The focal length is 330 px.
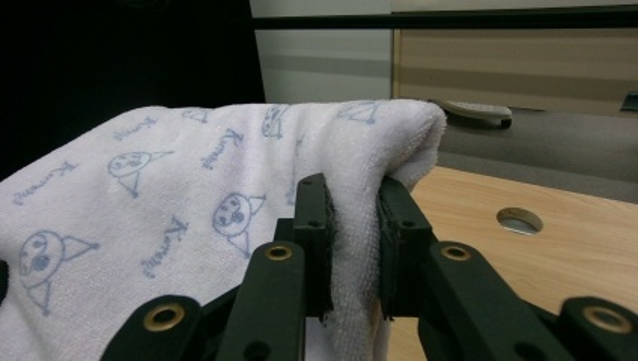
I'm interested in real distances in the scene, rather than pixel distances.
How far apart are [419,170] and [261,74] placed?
5.046 ft

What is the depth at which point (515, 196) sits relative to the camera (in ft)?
1.42

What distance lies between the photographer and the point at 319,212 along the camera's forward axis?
3.20 inches

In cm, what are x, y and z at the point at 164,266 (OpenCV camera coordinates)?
(-5.1, 2.9, 10.8)

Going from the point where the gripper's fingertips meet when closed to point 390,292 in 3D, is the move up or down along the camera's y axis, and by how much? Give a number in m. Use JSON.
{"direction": "down", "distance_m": 0.021}

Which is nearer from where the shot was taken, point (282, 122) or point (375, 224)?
point (375, 224)

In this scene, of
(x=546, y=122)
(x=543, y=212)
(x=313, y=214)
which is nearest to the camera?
(x=313, y=214)

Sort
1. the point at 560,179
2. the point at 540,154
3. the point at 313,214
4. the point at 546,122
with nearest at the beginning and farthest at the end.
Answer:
the point at 313,214, the point at 560,179, the point at 540,154, the point at 546,122

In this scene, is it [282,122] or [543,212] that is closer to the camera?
[282,122]

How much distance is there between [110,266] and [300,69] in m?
1.54

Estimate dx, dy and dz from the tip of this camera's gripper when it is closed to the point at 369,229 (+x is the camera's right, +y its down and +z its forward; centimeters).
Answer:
(0.5, 0.7, -2.4)

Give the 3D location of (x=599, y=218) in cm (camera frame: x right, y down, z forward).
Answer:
(33.3, 4.6, 38.5)

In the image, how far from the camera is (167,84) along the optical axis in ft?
3.94

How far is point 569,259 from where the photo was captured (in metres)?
0.34

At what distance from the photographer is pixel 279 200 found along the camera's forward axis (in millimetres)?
116

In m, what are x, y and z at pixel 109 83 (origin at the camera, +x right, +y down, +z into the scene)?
(-0.666, -0.308, 1.033)

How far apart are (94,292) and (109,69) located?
1.16 m

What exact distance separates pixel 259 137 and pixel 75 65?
1.09m

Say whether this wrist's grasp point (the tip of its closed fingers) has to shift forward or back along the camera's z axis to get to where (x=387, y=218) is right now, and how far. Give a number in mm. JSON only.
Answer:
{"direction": "back", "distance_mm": 30}

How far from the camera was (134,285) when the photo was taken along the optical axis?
0.10 metres

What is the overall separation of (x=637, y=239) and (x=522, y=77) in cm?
104.3

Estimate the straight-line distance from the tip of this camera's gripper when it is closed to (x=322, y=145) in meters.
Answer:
0.02

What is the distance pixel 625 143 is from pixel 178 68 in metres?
1.99

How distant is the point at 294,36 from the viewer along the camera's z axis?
1.48 metres

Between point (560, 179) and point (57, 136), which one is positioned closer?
point (57, 136)

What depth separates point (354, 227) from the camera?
0.292 feet

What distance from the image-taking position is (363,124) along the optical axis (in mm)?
101
